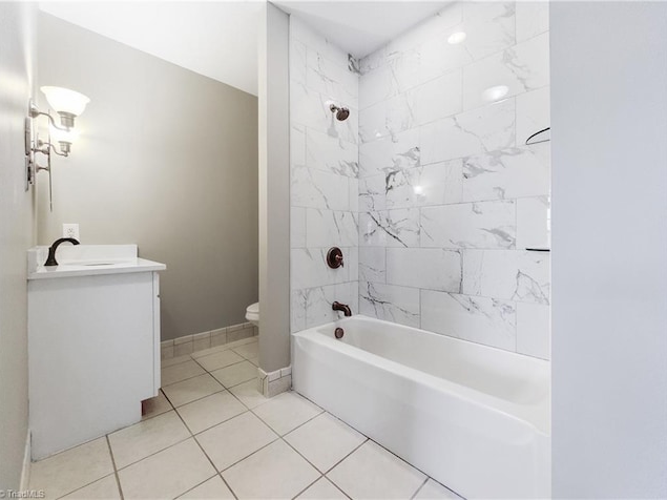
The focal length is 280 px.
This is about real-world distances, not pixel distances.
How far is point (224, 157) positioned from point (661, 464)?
9.85ft

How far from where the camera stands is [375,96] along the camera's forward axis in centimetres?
220

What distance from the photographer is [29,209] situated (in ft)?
4.69

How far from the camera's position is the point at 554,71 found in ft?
1.40

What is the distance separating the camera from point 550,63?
418 millimetres

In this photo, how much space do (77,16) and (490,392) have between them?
142 inches

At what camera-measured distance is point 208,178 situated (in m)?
2.60

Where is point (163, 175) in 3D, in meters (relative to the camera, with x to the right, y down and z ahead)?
(-1.44, -0.63, 2.35)

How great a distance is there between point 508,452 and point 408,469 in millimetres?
470

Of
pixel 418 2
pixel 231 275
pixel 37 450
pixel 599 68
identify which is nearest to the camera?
pixel 599 68

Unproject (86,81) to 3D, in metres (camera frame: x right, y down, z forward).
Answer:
(-1.78, -1.22, 2.00)

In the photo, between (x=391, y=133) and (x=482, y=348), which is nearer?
(x=482, y=348)

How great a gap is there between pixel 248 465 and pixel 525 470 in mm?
1109

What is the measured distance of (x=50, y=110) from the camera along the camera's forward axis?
1889 millimetres

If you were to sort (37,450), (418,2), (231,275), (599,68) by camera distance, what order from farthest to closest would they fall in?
(231,275)
(418,2)
(37,450)
(599,68)

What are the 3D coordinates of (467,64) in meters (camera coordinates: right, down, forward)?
(0.82, -1.13, 1.69)

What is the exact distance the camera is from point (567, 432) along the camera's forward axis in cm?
41

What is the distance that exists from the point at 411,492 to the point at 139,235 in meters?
2.44

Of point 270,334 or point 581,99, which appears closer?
point 581,99

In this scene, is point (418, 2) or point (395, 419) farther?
point (418, 2)

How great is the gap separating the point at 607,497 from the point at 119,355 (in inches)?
74.3

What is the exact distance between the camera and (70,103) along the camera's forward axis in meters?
1.69

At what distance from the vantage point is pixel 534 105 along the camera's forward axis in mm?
1447
